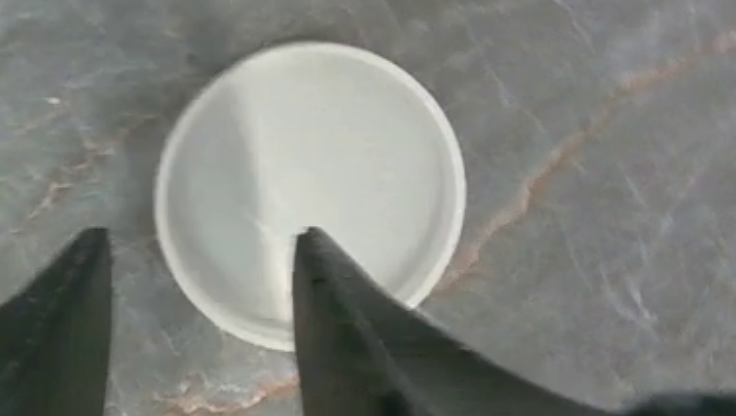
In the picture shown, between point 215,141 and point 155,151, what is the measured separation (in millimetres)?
13

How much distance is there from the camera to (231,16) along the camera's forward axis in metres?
0.173

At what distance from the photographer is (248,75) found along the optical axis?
0.174m

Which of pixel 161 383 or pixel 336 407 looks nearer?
pixel 336 407

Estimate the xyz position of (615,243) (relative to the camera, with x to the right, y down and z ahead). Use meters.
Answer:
(0.057, 0.008, 0.215)

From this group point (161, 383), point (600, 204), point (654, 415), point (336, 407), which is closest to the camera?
point (654, 415)

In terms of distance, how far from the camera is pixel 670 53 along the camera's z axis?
0.208 m

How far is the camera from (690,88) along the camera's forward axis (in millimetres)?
212

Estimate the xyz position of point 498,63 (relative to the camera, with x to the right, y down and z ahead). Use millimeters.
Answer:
(28, -32, 194)

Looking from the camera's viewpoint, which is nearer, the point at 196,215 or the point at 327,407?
the point at 327,407

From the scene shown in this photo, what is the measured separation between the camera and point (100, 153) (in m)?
0.170

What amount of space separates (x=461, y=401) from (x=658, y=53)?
0.150 m

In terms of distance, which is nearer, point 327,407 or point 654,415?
point 654,415

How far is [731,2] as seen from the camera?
210 mm

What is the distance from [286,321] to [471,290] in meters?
0.045

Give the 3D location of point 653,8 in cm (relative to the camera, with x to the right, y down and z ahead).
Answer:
(6.3, -4.6, 20.4)

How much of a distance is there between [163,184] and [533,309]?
9.4cm

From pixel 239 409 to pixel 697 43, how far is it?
0.135 meters

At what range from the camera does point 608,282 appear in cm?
21.7

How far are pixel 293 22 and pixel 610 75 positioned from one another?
7.5 cm

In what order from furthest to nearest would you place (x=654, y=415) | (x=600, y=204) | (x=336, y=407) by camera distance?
(x=600, y=204) > (x=336, y=407) > (x=654, y=415)

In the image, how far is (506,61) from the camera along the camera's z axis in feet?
0.640

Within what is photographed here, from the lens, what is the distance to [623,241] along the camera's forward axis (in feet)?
0.707
